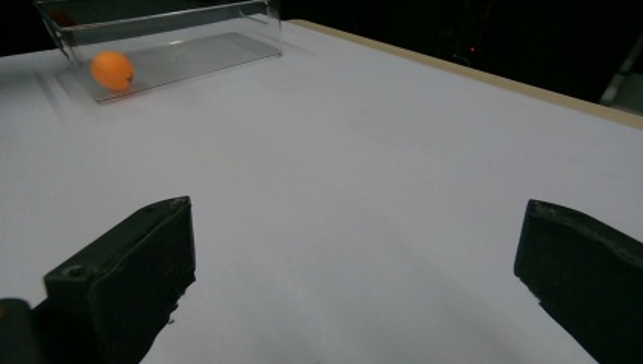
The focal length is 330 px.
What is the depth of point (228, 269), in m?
0.195
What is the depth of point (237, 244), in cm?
20.9
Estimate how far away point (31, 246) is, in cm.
20.7
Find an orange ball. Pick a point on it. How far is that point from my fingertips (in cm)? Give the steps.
Where the fingertips would meet: at (347, 201), depth: about 11.2 cm
Orange ball: at (112, 69), depth: about 35.0 cm
Forward = object depth - fingertip depth = 35.0 - 11.2 = 23.8 cm
Right of the fingertips: about -23.1 cm
Down from the fingertips: about -12.7 cm
Total distance = sqrt(forward^2 + right^2 + down^2) = sqrt(23.8^2 + (-23.1)^2 + (-12.7)^2) = 35.5 cm
